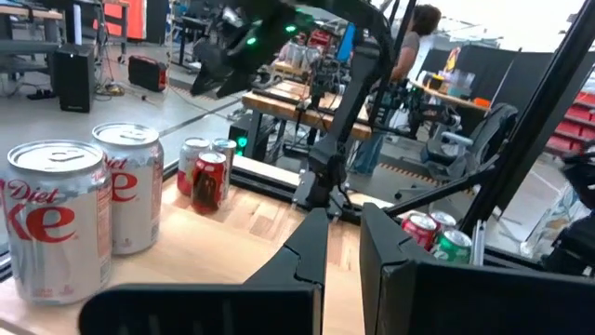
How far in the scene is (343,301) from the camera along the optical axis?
334 millimetres

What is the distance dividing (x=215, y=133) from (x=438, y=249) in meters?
3.170

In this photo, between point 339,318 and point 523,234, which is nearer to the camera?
point 339,318

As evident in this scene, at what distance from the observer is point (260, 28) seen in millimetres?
463

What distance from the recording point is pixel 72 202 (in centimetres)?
21.4

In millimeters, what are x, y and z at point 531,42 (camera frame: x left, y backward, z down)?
(-2947, -3783, -1620)

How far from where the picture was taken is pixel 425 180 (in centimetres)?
358.2

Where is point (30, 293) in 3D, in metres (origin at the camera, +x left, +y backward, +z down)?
(0.211, -0.234, 0.097)

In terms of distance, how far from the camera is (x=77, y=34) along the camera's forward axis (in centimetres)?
348.9

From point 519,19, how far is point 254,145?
3996 mm

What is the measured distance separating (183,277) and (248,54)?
0.346 m

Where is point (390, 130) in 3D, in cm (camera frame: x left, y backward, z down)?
(-59.2, -194.5, -25.4)

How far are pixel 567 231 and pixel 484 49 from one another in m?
4.048

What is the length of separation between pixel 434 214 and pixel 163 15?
6001mm

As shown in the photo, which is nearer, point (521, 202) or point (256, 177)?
point (256, 177)

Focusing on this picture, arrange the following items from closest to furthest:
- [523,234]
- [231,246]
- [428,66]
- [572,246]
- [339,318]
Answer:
[339,318] → [231,246] → [572,246] → [523,234] → [428,66]

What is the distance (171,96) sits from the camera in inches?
169.63

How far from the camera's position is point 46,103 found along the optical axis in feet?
9.935

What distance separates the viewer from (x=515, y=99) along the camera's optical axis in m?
3.355

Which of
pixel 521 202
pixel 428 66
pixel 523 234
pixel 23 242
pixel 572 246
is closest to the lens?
pixel 23 242

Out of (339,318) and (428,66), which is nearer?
(339,318)

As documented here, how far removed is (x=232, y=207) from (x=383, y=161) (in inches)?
132.07

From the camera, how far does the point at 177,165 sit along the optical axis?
0.790 m
